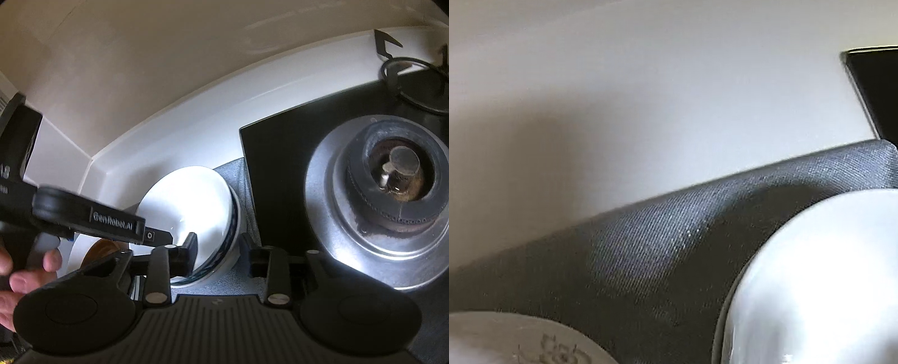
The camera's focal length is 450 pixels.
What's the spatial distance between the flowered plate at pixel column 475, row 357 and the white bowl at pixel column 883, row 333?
I get 15.9 cm.

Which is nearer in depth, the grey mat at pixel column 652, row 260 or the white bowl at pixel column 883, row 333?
Should be the white bowl.

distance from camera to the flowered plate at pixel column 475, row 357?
15.7 cm from the camera.

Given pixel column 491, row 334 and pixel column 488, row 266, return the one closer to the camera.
Going with pixel column 491, row 334.

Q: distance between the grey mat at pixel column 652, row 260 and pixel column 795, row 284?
Roughly 6.5 cm.

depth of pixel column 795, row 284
I'd say 14.0 cm.

